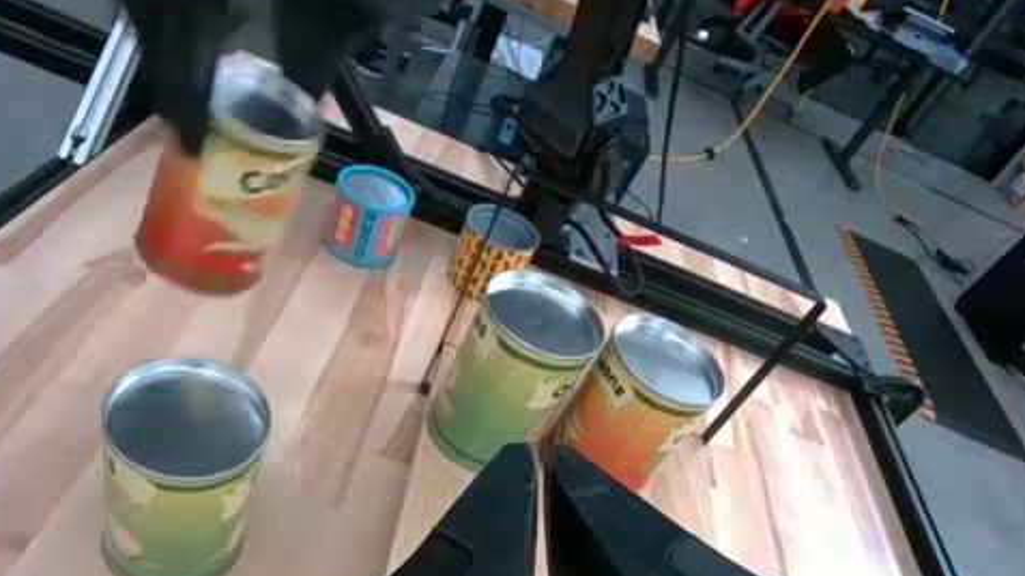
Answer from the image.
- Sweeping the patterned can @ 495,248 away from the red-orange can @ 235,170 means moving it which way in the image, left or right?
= right
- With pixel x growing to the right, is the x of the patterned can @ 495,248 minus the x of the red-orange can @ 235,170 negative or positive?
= positive
